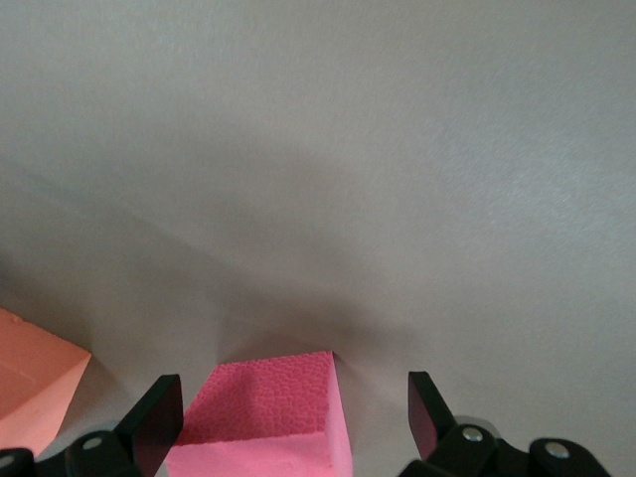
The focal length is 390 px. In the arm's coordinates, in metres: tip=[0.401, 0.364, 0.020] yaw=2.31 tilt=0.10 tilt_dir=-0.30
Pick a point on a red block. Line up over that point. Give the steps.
Red block: pixel (264, 428)
Going straight down, the gripper lands at: (295, 380)
Gap right in the image ≈ -0.006 m
Gap up in the image ≈ -0.001 m
Image right, in the arm's axes = (cos(yaw), sin(yaw)) = (cos(2.31), sin(2.31)) = (-0.674, 0.739)
Image up, in the arm's axes = (-sin(yaw), cos(yaw)) = (-0.739, -0.674)
Move = gap right * image right + gap up * image up = -0.006 * (-0.674, 0.739) + (-0.001) * (-0.739, -0.674) = (0.005, -0.004) m
Target = tip + move = (0.401, 0.364) + (0.005, -0.004) = (0.406, 0.360) m
Distance to move = sqrt(0.005^2 + (-0.004)^2) = 0.006 m
Lined up already (within 0.02 m)? 0.006 < 0.02, so yes
